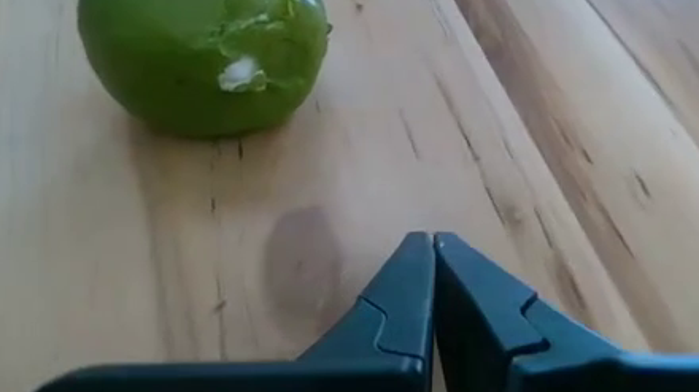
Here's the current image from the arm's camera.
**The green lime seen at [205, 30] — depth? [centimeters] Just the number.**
10.6

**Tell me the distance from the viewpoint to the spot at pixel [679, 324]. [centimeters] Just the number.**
11.1

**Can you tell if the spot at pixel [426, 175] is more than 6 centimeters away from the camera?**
yes

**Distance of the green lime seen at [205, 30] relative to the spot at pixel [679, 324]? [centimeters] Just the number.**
12.0

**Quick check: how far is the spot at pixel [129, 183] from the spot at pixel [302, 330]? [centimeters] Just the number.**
5.5

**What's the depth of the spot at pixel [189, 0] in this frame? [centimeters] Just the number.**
10.7

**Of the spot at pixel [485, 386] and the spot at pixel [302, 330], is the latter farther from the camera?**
yes

